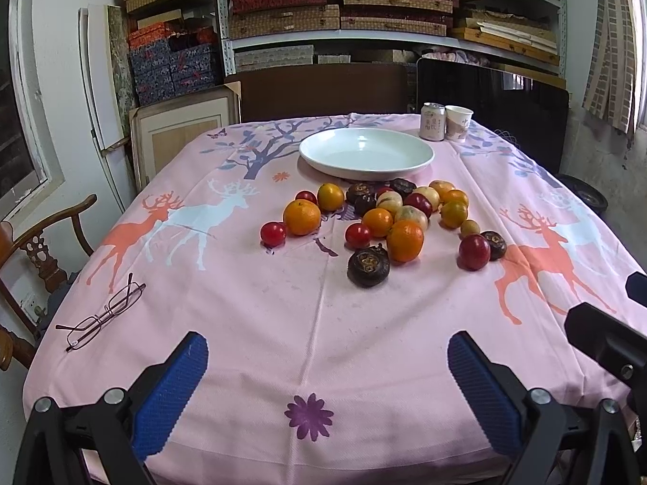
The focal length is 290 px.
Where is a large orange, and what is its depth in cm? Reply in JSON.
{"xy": [406, 235], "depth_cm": 30.2}
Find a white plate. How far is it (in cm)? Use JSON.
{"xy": [343, 153], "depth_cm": 56.5}
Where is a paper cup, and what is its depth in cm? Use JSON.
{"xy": [457, 123], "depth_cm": 61.4}
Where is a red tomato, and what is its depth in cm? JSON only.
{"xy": [274, 230], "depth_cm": 34.4}
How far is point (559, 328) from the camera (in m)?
0.219
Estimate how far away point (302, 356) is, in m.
0.231
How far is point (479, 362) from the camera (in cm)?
8.4
